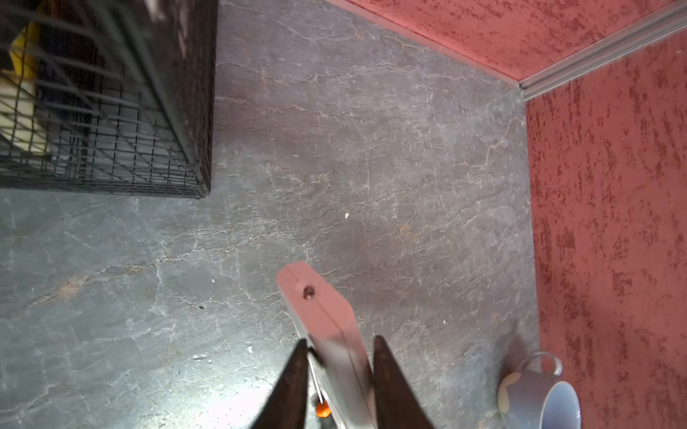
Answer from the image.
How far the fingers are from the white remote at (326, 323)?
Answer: Roughly 2.2 cm.
